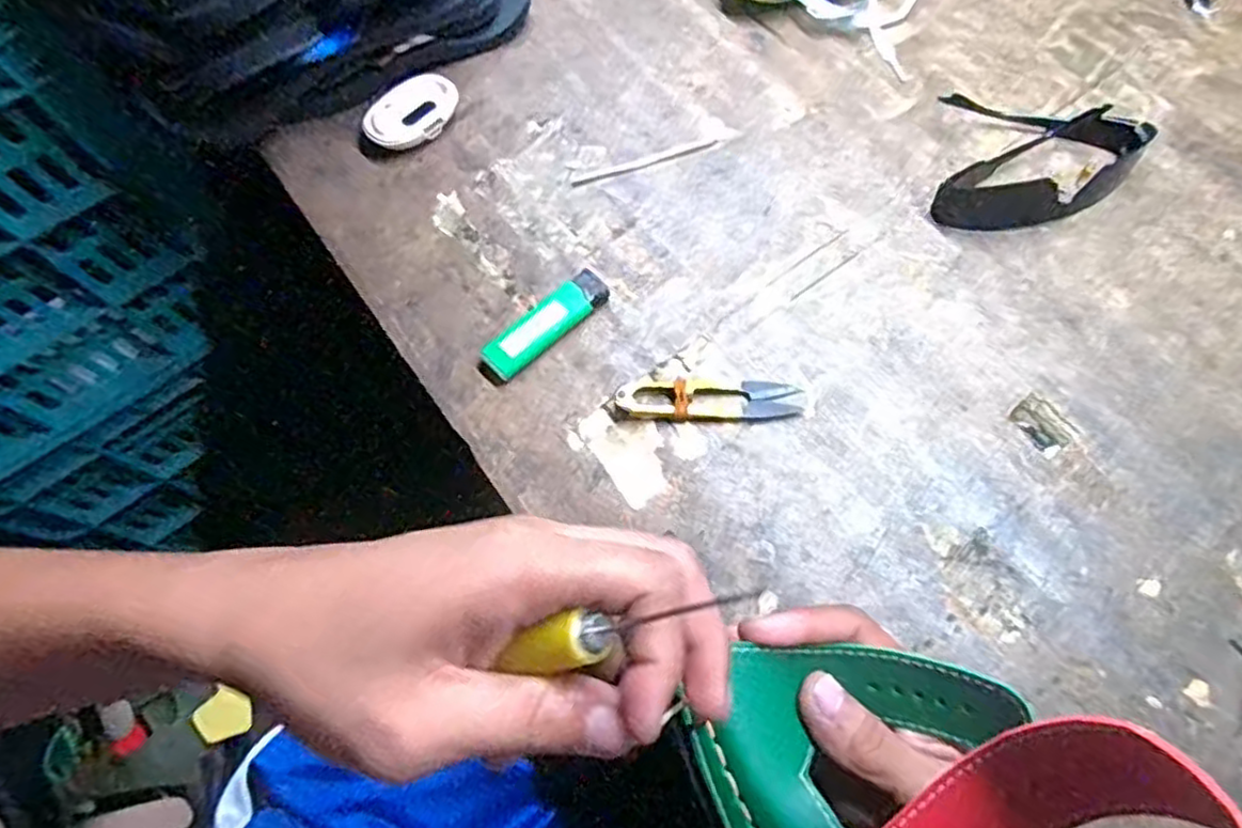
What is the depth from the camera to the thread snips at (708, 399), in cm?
39.9
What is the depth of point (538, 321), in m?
0.41
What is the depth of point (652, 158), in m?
0.47
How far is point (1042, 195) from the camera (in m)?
0.44
